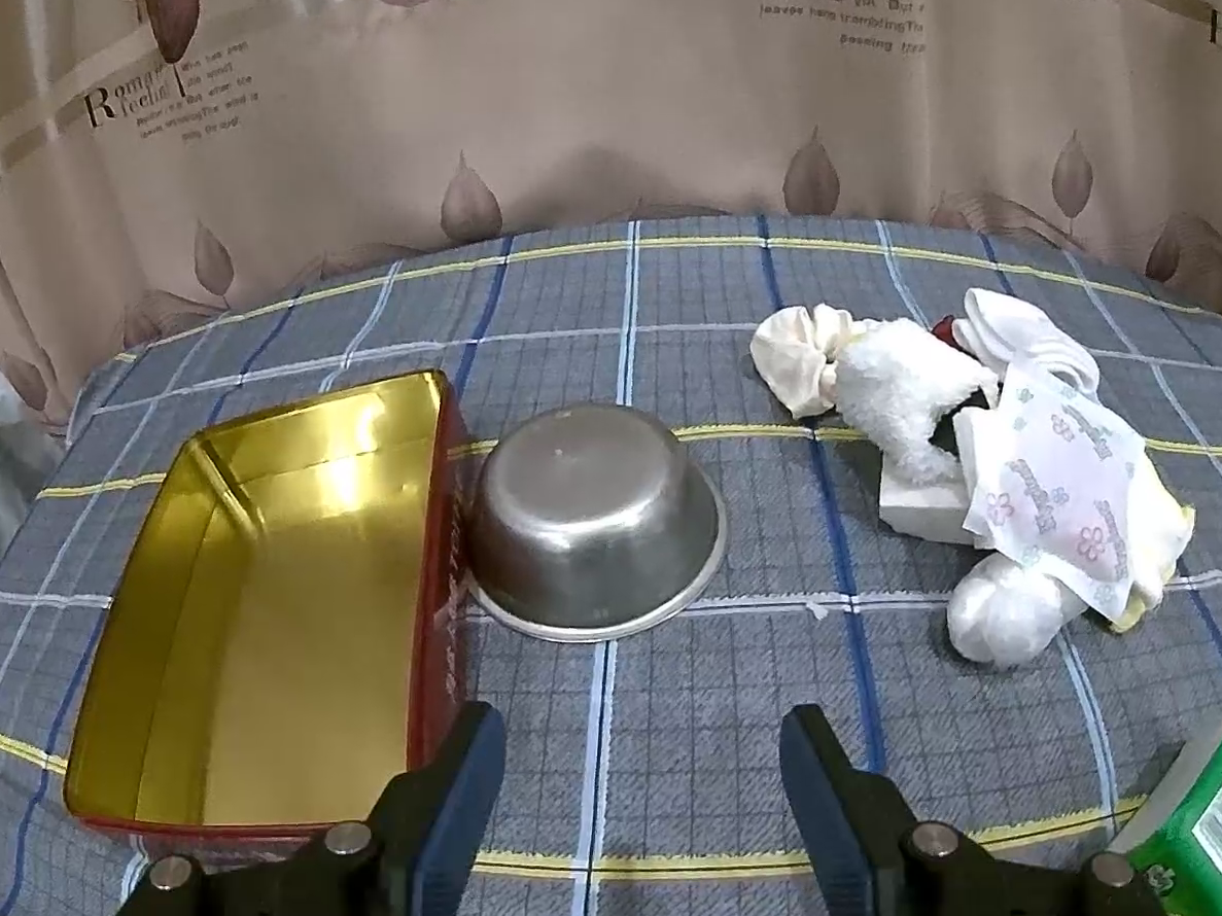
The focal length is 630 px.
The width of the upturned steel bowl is 119 mm.
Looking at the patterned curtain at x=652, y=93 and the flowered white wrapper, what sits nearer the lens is the flowered white wrapper.
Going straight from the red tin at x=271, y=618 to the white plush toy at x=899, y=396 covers 316 mm.
